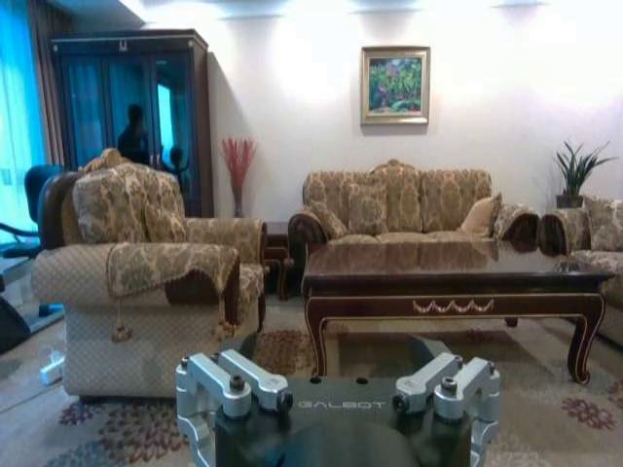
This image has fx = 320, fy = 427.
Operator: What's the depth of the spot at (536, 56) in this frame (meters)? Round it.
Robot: 3.46 meters
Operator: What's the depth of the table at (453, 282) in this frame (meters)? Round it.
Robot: 1.73 meters
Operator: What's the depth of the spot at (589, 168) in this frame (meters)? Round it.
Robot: 3.25 meters
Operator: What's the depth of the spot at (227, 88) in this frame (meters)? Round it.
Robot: 3.65 meters
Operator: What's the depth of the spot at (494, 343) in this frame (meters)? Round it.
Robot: 2.20 meters
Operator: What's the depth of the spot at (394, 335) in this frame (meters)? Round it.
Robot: 2.36 meters
